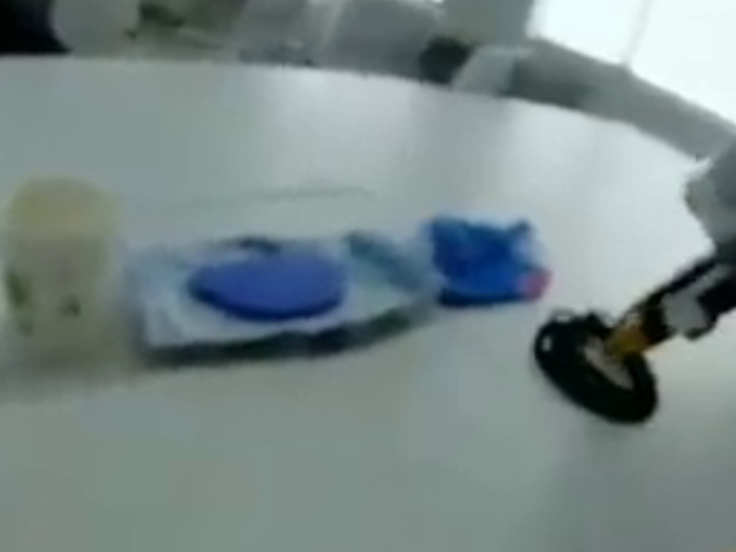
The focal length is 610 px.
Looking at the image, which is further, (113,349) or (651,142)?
(651,142)

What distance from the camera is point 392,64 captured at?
2582mm

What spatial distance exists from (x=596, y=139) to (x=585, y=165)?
400 mm

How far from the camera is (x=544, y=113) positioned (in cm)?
152.4

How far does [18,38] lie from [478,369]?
7.796 ft

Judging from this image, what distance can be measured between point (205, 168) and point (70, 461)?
39.5cm

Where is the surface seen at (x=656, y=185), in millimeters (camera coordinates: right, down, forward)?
(592, -190, 1146)

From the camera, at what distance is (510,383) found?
0.39m

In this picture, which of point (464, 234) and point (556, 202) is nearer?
point (464, 234)

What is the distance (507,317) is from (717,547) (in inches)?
9.37

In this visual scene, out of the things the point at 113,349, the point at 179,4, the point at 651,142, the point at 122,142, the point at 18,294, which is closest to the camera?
the point at 18,294

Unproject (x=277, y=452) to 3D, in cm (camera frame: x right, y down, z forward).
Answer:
(-4.3, 8.5, 28.5)

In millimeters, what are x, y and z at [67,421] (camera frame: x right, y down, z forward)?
(-143, 68, 261)

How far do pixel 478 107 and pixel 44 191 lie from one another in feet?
3.73

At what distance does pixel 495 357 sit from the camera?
41.6cm

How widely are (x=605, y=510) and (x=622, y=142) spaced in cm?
142.4

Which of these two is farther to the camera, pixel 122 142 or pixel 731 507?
pixel 122 142

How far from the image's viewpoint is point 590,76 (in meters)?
2.54

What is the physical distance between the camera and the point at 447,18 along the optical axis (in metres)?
2.77

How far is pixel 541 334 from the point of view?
44.3cm

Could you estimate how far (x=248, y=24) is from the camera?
253.5 centimetres

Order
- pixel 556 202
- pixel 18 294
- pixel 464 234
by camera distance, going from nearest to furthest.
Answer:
1. pixel 18 294
2. pixel 464 234
3. pixel 556 202

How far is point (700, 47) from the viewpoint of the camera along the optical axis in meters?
2.14
